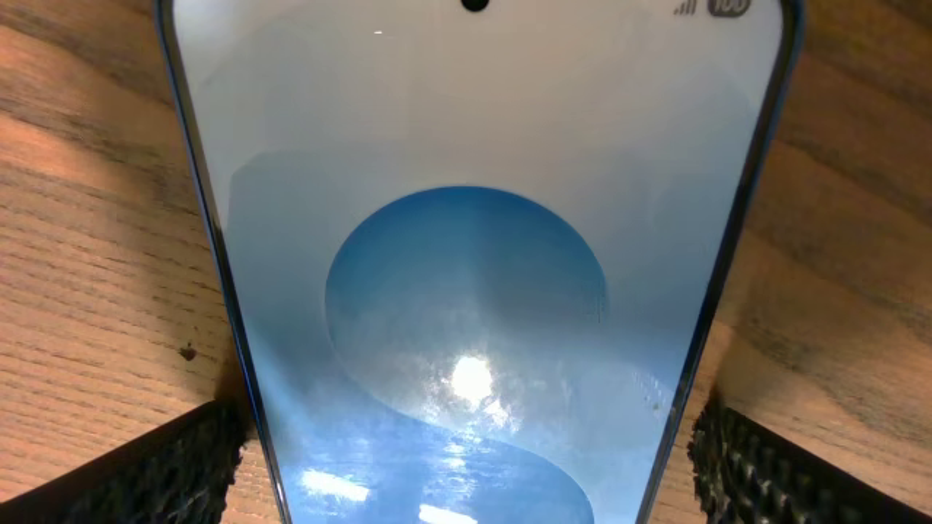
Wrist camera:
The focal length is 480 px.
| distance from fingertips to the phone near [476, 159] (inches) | 2.3 |
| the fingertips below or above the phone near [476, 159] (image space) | below |
